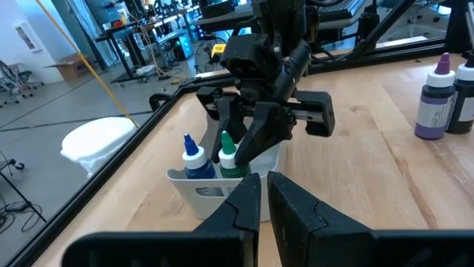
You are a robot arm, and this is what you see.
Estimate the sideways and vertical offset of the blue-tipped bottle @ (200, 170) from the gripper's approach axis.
left: 6 cm, then down: 8 cm
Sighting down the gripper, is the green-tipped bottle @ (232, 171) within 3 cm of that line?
no
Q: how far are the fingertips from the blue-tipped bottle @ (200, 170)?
18 cm
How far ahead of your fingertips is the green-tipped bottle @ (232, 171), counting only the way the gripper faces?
14 cm
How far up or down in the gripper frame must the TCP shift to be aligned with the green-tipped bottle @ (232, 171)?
down: 7 cm
